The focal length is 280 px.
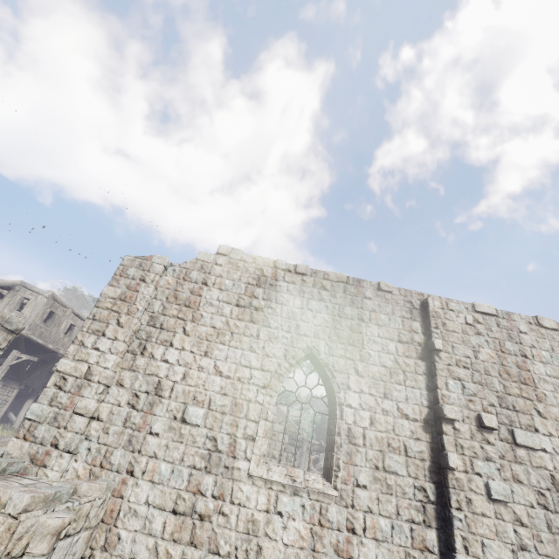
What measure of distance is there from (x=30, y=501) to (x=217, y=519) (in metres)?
3.58

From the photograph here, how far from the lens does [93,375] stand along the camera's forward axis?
272 inches

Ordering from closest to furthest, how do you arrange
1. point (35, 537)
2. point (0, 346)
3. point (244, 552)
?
point (35, 537) < point (244, 552) < point (0, 346)

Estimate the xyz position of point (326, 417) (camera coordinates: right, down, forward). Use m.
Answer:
(7.85, 23.10, 46.94)

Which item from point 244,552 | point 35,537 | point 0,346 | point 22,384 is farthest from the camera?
point 22,384

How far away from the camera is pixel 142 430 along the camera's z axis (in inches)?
263

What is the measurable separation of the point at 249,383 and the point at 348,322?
3405 millimetres

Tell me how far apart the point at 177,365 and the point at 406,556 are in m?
6.63

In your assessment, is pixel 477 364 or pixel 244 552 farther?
pixel 477 364

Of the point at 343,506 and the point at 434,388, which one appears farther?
the point at 434,388

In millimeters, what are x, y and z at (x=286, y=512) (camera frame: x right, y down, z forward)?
(143, 5091, 6113)

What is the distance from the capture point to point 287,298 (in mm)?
8844

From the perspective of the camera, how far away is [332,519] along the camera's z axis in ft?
20.0

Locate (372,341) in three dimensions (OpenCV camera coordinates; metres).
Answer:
(2.75, 1.85, 8.26)

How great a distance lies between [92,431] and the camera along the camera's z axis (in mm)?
6551

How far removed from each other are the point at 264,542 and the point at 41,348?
73.3ft

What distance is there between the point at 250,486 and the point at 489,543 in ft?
16.7

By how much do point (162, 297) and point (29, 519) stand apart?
17.5 ft

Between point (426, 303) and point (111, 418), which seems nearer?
point (111, 418)

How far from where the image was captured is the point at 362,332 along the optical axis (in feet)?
27.6

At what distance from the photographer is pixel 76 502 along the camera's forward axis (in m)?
4.92

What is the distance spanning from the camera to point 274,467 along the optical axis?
22.0 feet

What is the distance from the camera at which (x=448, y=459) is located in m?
6.46
